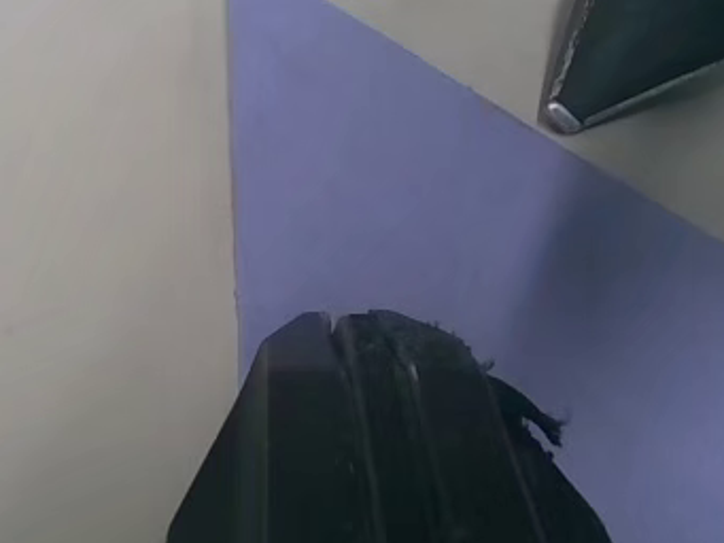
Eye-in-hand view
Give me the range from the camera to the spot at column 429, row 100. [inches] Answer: Close to 4.3in.
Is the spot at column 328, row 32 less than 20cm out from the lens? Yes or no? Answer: Yes
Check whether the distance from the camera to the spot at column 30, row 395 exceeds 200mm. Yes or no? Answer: No
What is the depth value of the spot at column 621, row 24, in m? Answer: That's 0.110m.
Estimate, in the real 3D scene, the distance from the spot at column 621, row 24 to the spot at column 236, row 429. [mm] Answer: About 74mm apart.
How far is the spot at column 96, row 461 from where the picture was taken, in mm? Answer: Close to 87mm.
